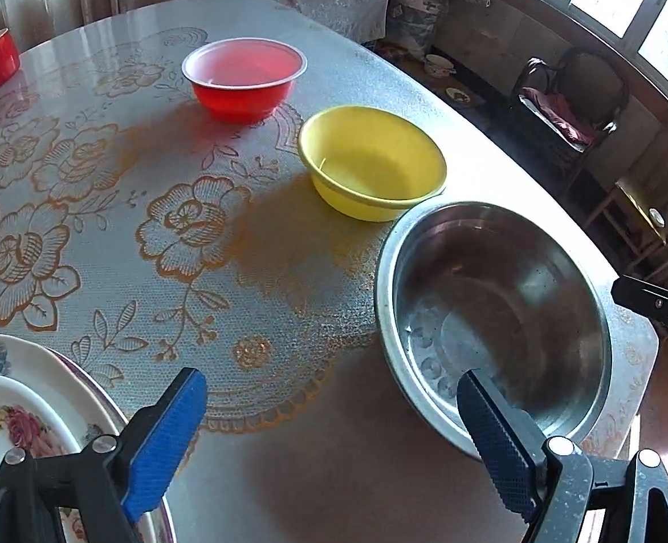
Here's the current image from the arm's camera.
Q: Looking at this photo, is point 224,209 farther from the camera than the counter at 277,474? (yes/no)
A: Yes.
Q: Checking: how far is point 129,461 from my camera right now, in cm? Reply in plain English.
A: The distance from the camera to point 129,461 is 6.1 centimeters.
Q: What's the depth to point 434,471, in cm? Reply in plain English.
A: The distance between the lens and point 434,471 is 17.7 centimeters.
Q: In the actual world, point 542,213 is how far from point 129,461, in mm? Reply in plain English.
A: The estimated distance from point 129,461 to point 542,213 is 385 millimeters.
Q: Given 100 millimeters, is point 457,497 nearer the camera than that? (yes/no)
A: No.
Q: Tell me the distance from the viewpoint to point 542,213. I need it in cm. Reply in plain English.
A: Seen from the camera, point 542,213 lies at a depth of 31.8 centimeters.
